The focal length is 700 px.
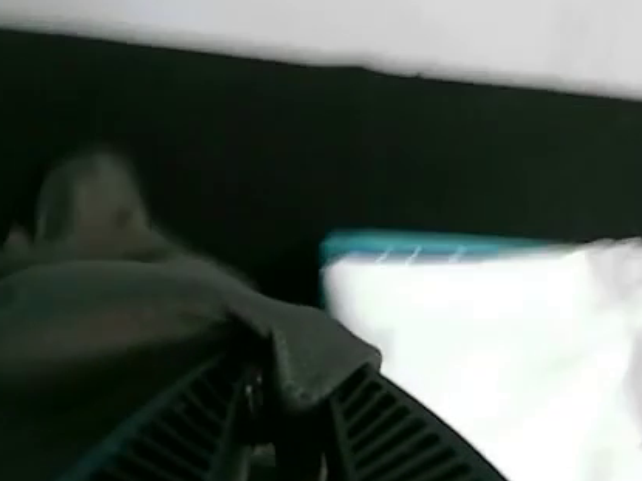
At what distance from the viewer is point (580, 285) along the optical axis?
330mm

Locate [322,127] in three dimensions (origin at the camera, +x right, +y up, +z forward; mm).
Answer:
(1, 77, 475)

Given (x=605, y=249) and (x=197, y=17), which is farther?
(x=197, y=17)

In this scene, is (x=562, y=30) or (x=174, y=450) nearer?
(x=174, y=450)

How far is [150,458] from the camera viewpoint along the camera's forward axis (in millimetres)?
98

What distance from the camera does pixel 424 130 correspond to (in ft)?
1.59

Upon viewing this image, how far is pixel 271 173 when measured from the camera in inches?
17.64

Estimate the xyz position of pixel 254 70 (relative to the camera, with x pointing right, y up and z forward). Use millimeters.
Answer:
(-47, 121, 497)

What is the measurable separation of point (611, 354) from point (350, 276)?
0.12 m

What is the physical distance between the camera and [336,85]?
49.7 centimetres

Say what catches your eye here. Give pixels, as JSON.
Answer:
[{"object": "shirt", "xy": [62, 322]}]

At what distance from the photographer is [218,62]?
0.50 m

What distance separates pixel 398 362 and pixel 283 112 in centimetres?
23.0

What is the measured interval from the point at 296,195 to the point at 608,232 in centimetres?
20.3

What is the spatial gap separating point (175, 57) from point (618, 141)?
31.9 centimetres

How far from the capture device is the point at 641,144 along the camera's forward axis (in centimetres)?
50.2

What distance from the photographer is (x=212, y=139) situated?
0.46m
